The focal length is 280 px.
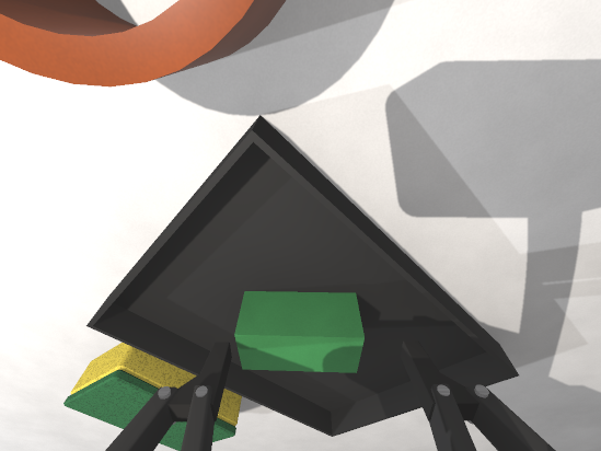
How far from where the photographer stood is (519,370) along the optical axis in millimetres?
207

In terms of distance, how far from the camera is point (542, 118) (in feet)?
0.358

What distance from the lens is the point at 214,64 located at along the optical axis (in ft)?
0.326

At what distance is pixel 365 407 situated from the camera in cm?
22.6

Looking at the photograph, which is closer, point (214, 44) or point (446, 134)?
point (214, 44)

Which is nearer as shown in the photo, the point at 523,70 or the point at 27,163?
the point at 523,70

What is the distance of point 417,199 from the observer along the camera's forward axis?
0.129 metres

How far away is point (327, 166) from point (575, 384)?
263mm

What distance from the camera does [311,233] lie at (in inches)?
5.38

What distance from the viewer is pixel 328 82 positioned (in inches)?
4.04

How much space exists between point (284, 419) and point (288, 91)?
0.945ft

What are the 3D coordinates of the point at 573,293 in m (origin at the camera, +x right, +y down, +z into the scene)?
(0.153, 0.039, 0.161)

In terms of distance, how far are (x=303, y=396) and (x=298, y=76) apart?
237 mm

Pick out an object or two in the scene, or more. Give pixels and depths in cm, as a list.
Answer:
- sponge (133, 384): 16.7 cm
- tray (292, 255): 14.5 cm
- block (300, 332): 13.8 cm

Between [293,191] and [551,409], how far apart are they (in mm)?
299

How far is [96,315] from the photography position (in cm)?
14.7

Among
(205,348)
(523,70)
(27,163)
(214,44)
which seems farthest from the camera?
(205,348)

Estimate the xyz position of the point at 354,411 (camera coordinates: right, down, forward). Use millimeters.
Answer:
(45, 155, 231)
